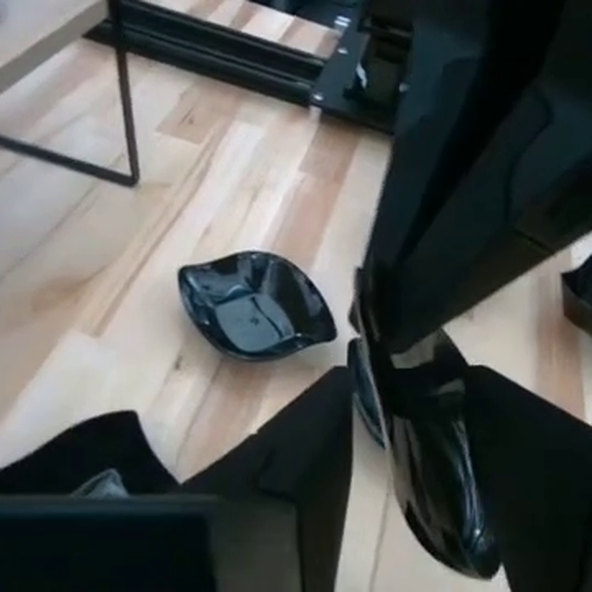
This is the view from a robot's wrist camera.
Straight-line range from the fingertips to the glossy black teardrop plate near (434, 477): 17 millimetres.
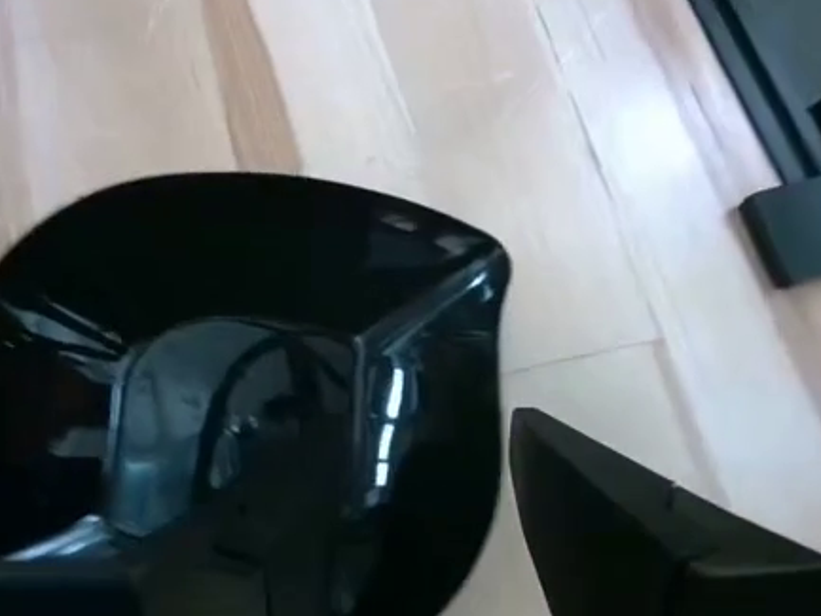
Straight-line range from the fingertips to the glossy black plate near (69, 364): 66 millimetres.
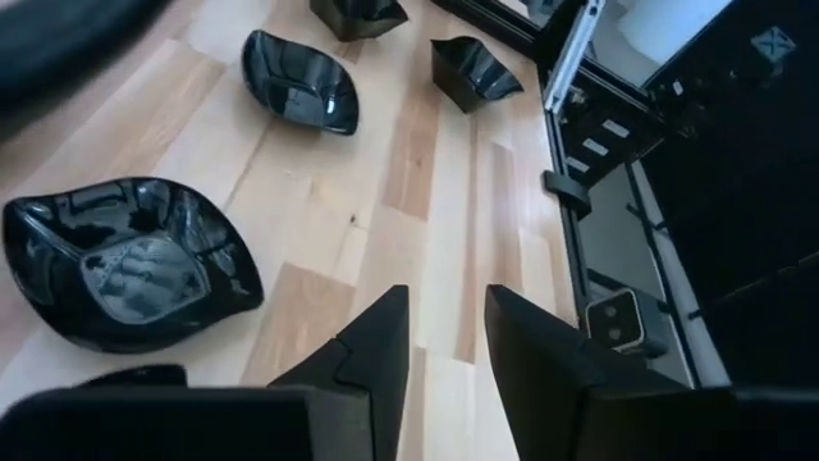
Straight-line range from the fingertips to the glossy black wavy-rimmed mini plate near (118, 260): 157 millimetres.
